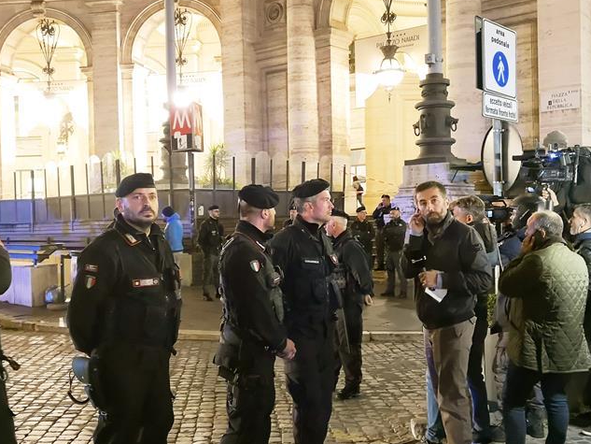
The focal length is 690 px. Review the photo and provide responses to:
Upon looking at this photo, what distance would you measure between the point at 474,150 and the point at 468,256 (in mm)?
13715

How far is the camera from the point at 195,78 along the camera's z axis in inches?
1025

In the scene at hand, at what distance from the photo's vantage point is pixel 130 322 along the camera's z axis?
373 cm

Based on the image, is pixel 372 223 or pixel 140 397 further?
pixel 372 223

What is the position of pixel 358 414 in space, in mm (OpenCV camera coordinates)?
(567, 1741, 6190)

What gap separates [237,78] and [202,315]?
13.5m

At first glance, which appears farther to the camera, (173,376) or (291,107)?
(291,107)

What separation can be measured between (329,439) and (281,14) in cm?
1970

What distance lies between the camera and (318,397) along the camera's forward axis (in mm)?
4210

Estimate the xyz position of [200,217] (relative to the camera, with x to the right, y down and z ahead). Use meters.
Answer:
(-2.48, -0.12, 17.95)

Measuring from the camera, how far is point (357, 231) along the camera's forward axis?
47.1 feet

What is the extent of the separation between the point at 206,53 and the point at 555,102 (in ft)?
69.1

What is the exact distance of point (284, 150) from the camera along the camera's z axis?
76.0ft

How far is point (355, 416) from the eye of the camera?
20.1ft

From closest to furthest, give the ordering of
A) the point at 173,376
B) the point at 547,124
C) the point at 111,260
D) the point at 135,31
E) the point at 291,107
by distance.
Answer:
the point at 111,260
the point at 173,376
the point at 547,124
the point at 291,107
the point at 135,31

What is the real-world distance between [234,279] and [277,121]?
786 inches

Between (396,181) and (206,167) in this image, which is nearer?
(206,167)

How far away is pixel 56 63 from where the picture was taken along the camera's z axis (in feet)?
121

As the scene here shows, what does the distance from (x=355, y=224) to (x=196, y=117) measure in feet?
13.3

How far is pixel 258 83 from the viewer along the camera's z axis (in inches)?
941

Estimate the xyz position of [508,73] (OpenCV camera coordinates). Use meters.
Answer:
(1.85, -1.29, 5.95)

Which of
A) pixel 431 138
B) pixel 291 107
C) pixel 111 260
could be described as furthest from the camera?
pixel 291 107

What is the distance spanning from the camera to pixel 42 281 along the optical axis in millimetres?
13205
